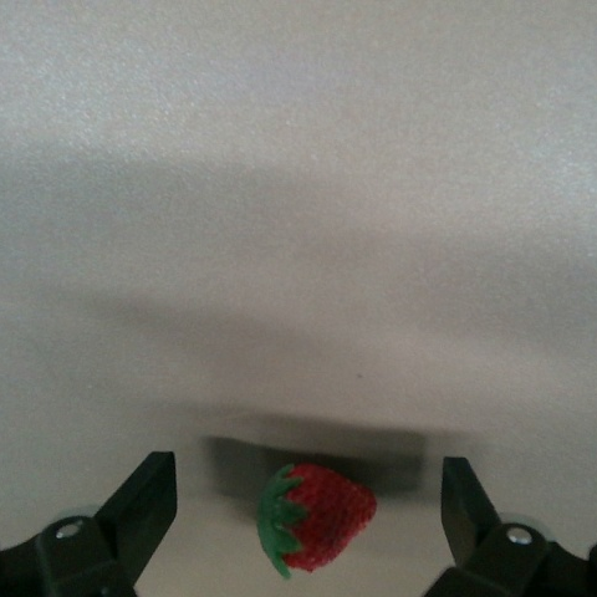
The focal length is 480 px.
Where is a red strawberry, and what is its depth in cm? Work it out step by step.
Pixel: (312, 510)
Opposite edges: (268, 555), (342, 477)
Apparent span = sqrt((342 - 268)^2 + (555 - 477)^2) = 108 px
Actual span: about 3.1 cm
Depth = focal length * actual span / apparent span = 480 * 3.1 / 108 = 13.8 cm
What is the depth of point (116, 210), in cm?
14.2
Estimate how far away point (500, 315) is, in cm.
14.4
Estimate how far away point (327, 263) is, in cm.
14.2
